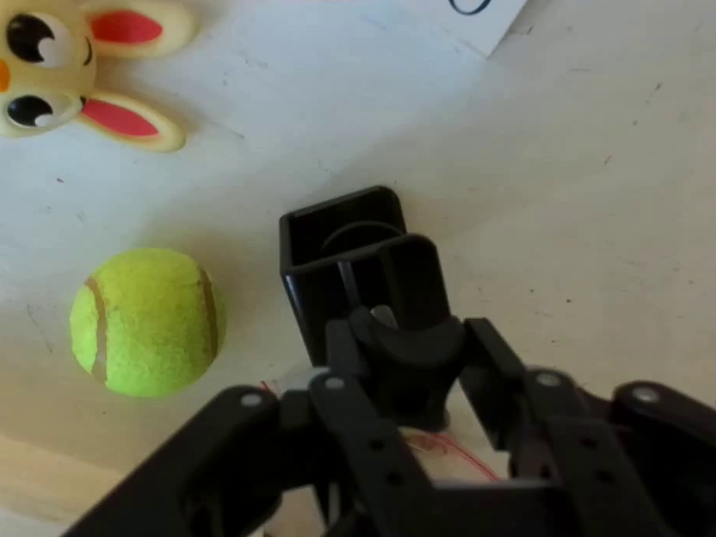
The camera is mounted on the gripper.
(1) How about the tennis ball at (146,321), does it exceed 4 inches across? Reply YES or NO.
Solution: NO
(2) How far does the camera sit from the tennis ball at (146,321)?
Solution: Maybe 8.3 inches.
